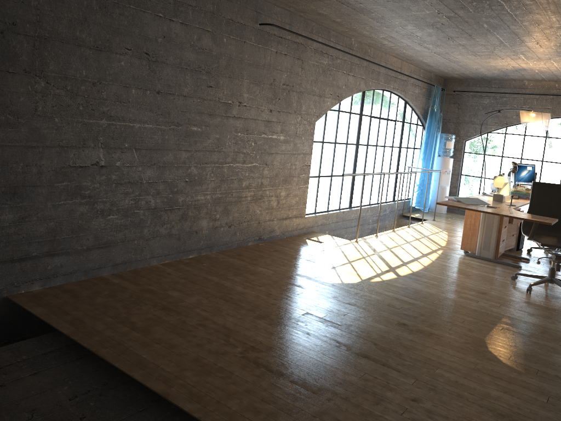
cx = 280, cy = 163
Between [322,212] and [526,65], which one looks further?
[526,65]

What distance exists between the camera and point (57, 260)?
11.3 ft

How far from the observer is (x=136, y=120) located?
3806 millimetres

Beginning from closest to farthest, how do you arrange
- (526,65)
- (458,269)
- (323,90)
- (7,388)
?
(7,388) → (458,269) → (323,90) → (526,65)

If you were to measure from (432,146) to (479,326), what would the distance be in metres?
5.42

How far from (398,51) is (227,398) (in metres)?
5.65

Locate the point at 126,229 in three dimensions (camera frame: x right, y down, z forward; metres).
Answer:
(-1.23, 0.53, 3.87)

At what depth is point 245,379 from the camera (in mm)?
2460

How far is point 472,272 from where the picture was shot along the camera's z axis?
499 centimetres

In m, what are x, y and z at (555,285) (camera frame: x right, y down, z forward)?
(2.75, 1.22, 4.84)

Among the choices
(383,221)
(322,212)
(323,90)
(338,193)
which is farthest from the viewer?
(338,193)

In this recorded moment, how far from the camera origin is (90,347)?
8.58ft

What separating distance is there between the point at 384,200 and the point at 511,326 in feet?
77.7

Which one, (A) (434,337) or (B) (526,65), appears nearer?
(A) (434,337)

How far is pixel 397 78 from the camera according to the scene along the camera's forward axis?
7574 mm

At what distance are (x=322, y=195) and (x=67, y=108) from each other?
18.0 meters

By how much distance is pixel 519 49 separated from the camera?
587 cm

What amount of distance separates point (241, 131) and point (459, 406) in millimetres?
3123

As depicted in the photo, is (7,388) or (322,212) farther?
(322,212)

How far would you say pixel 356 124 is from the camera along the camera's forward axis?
34.5 meters

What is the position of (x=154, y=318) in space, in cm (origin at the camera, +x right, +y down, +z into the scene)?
(-80, 98, 306)

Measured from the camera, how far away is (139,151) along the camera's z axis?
3.87m

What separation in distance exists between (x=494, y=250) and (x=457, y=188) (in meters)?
3.73
